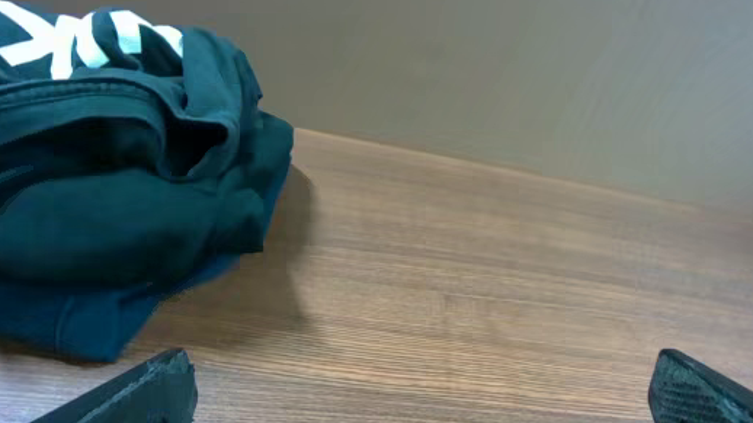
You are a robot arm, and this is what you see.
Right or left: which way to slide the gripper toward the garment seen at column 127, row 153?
left

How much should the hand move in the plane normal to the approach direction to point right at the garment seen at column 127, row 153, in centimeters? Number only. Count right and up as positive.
-17.7, -2.2

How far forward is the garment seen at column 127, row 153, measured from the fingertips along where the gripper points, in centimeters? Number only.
19.2

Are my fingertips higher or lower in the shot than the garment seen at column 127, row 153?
lower

